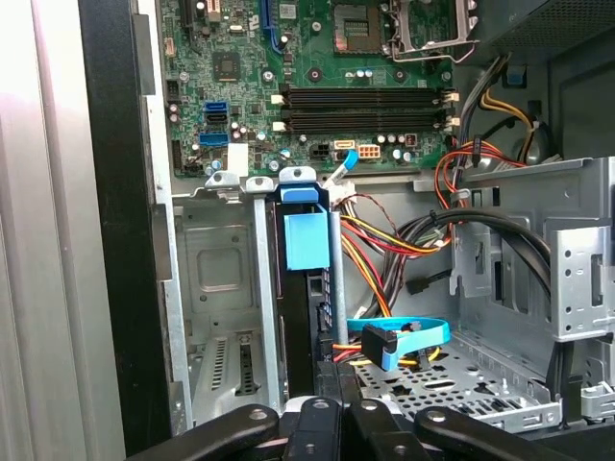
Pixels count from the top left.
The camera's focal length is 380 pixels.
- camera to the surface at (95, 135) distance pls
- 14.5 cm
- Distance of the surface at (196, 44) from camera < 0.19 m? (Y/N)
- N
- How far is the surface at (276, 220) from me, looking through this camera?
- 18.0 cm
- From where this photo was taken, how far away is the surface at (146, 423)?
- 15.4 cm
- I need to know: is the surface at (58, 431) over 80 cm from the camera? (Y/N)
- N
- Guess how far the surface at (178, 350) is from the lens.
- 16.1 cm
